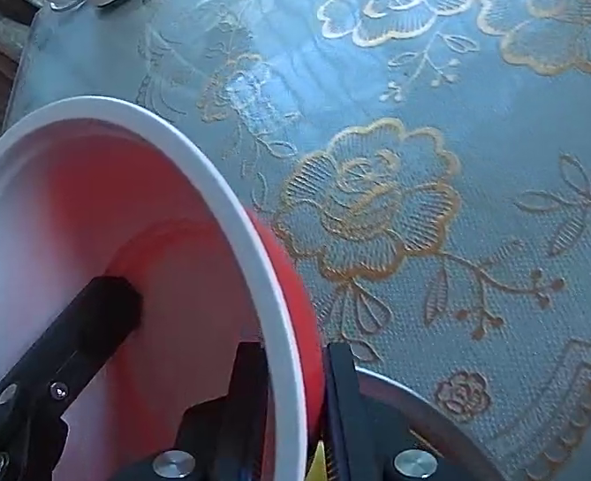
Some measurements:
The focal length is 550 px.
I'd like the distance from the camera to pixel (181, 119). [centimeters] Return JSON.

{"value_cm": 35.4}

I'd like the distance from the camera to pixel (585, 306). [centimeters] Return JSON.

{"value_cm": 17.7}

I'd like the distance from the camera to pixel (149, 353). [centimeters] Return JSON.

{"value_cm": 15.6}

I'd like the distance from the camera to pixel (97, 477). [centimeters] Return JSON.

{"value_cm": 14.6}

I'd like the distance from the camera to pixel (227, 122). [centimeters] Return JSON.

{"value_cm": 32.6}

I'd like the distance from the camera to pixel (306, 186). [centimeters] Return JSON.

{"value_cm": 27.1}

